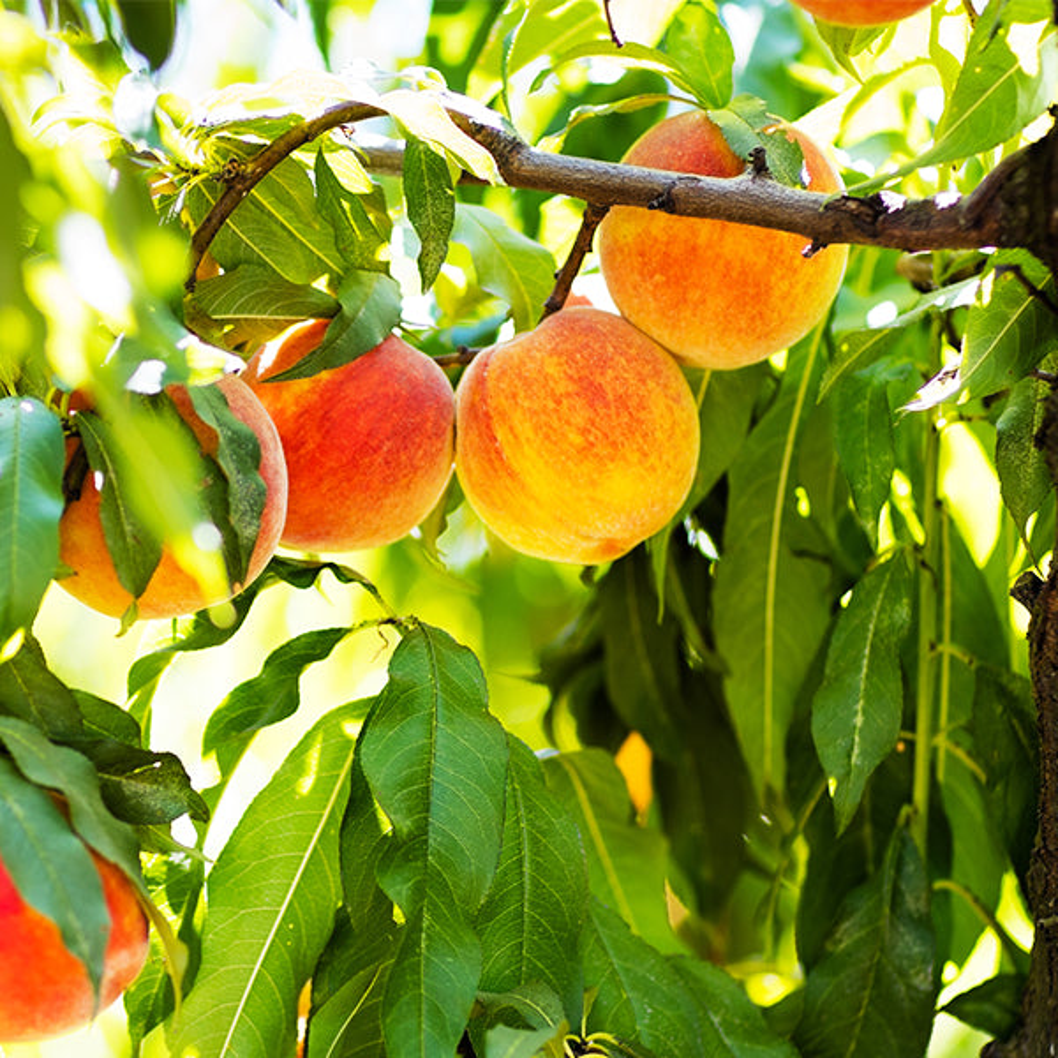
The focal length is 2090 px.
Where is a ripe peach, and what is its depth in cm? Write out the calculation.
Pixel: (575, 438)
Opposite edges: (543, 558), (609, 312)
Apparent size = √((609 − 543)² + (558 − 312)²) = 255 px
Real size ≈ 7.2 cm
Distance = focal length × real size / apparent size = 2090 × 7.2 / 255 = 59.0 cm
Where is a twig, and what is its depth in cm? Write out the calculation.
Pixel: (263, 168)
Opposite edges: (184, 284), (364, 103)
Apparent size = √((364 − 184)² + (284 − 103)²) = 255 px
Real size ≈ 6.5 cm
Distance = focal length × real size / apparent size = 2090 × 6.5 / 255 = 53.3 cm
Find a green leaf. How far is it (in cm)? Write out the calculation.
Pixel: (771, 579)
Opposite edges: (760, 797), (803, 342)
Apparent size = √((803 − 760)² + (797 − 342)²) = 457 px
Real size ≈ 15.9 cm
Distance = focal length × real size / apparent size = 2090 × 15.9 / 457 = 72.7 cm
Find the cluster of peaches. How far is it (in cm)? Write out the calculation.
Pixel: (515, 402)
Opposite edges: (71, 593), (843, 249)
Apparent size = √((843 − 71)² + (593 − 249)²) = 845 px
Real size ≈ 23.9 cm
Distance = focal length × real size / apparent size = 2090 × 23.9 / 845 = 59.1 cm
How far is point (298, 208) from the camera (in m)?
0.565
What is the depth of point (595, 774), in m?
0.693
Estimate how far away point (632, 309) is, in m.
0.612
